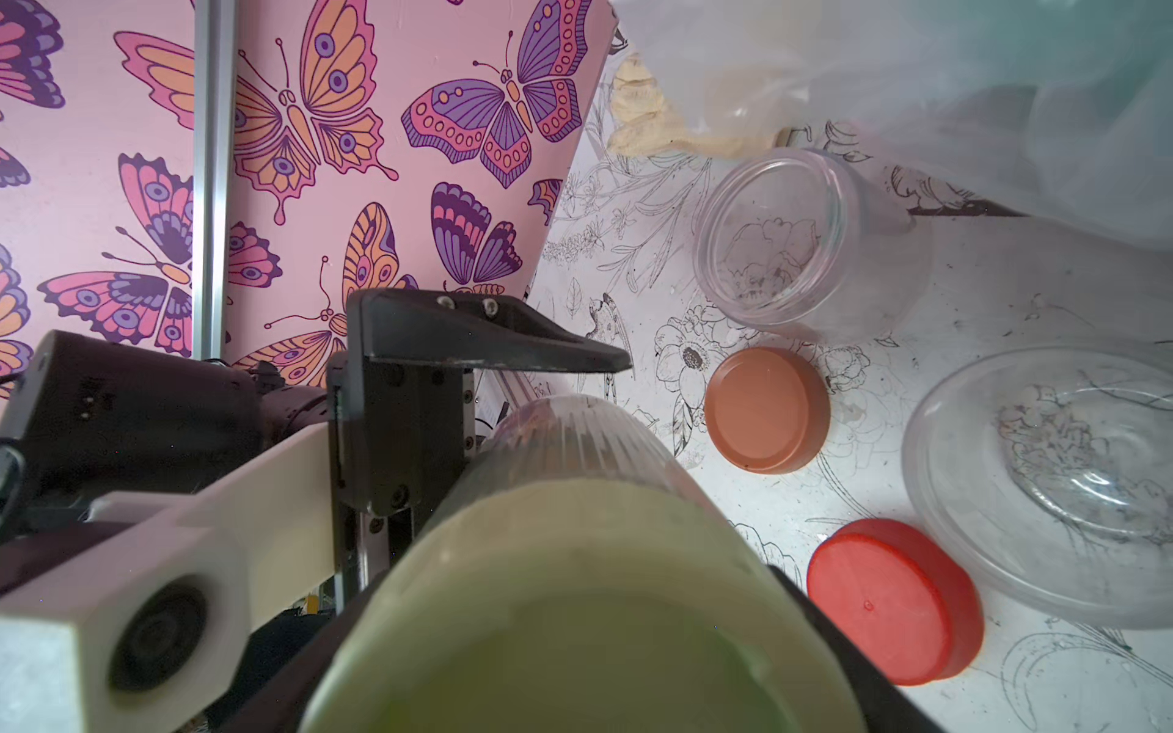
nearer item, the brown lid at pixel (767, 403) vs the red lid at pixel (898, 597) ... red lid
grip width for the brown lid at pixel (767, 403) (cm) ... 8.2
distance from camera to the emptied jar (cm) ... 18.3
